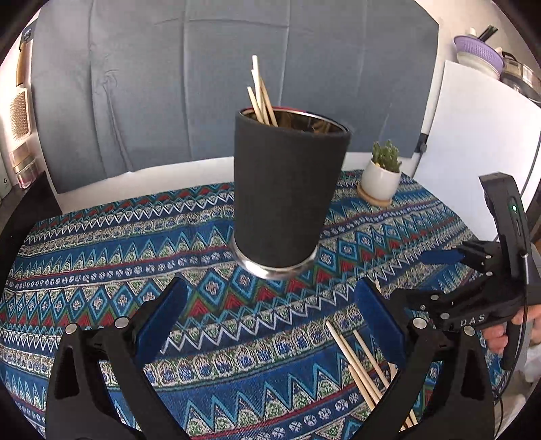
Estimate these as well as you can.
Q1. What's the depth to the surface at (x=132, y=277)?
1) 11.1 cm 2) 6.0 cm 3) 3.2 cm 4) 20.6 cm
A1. 4)

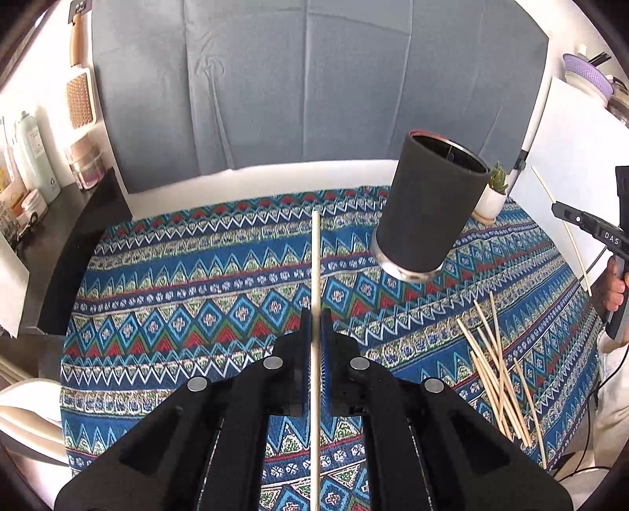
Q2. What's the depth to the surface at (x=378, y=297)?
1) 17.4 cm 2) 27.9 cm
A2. 2)

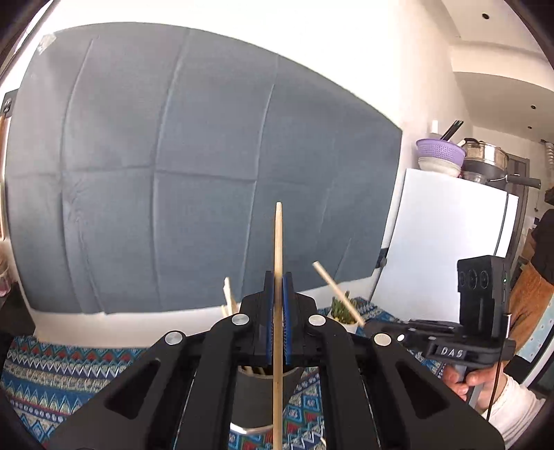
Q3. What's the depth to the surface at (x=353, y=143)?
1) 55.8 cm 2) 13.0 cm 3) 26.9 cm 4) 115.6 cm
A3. 1)

